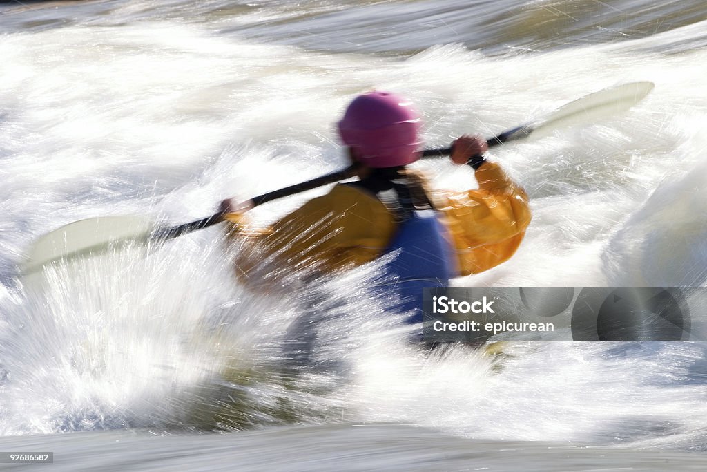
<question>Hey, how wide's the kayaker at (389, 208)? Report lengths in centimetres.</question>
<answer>50.5 centimetres</answer>
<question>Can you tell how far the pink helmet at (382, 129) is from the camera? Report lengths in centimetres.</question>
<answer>280.2 centimetres</answer>
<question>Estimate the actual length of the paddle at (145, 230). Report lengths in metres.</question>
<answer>2.084 metres</answer>
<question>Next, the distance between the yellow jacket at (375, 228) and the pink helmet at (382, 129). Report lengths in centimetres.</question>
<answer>26.7 centimetres</answer>
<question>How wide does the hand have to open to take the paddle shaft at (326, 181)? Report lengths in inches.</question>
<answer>1.0 inches</answer>
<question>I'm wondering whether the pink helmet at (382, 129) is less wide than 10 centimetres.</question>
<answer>no</answer>
